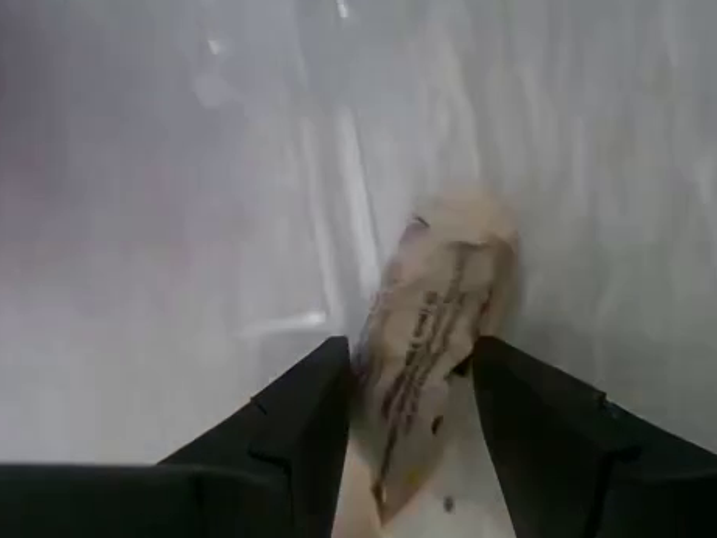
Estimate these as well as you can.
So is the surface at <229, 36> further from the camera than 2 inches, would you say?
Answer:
Yes
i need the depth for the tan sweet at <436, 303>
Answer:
4.1 inches
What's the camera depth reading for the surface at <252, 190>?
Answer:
5.0 inches
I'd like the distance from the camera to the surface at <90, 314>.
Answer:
5.3 inches
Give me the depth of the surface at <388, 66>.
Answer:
4.8 inches
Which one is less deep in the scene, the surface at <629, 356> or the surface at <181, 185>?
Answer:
The surface at <629, 356>
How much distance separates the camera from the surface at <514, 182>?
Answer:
4.6 inches
